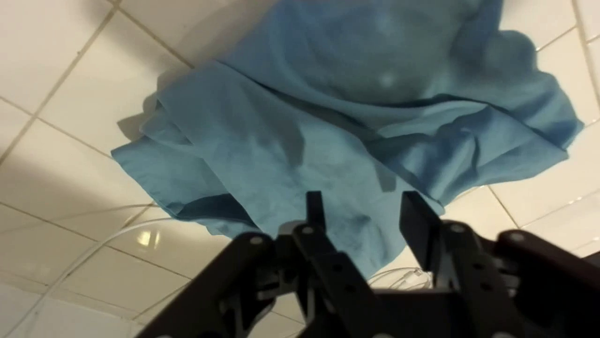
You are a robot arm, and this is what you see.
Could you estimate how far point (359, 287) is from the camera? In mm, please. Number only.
89
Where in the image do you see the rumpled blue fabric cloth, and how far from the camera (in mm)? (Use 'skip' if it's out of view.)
(319, 141), 244 mm
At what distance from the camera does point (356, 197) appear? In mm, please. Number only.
278
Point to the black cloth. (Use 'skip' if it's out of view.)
skip
